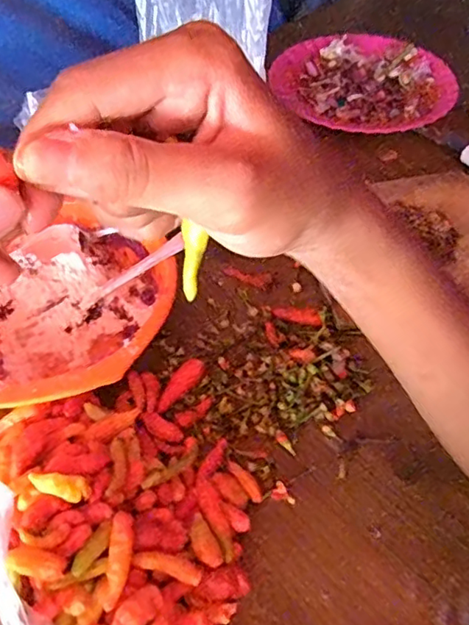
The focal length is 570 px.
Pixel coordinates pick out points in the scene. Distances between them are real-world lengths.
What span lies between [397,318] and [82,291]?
29.0 centimetres

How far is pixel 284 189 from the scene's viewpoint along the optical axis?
0.583 feet

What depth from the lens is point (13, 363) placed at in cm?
44.3

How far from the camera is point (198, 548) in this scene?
35.5 cm

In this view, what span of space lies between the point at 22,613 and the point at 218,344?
23.7cm

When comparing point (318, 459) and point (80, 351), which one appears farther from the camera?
point (80, 351)

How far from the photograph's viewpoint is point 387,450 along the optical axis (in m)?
0.413

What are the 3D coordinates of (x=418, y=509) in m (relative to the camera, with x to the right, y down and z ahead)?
(0.121, 0.129, 0.390)

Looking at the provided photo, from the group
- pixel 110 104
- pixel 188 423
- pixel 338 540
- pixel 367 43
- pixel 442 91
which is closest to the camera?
pixel 110 104

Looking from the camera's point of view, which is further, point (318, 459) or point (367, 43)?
point (367, 43)

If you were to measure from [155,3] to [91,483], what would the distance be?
43.1cm

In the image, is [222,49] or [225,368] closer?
[222,49]

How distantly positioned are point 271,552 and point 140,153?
11.56 inches

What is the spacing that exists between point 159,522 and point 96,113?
0.880 feet

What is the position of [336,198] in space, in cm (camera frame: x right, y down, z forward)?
(3.6, -4.1, 20.0)

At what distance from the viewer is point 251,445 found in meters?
0.410

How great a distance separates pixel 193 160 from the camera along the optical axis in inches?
6.32

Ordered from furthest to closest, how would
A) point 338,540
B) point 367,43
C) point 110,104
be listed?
point 367,43
point 338,540
point 110,104

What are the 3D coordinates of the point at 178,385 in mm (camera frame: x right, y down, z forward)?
(-42, 54, 435)

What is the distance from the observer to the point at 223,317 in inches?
18.80

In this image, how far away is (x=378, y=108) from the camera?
0.647 meters

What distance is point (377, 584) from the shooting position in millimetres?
363

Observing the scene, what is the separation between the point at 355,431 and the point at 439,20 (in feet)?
2.759
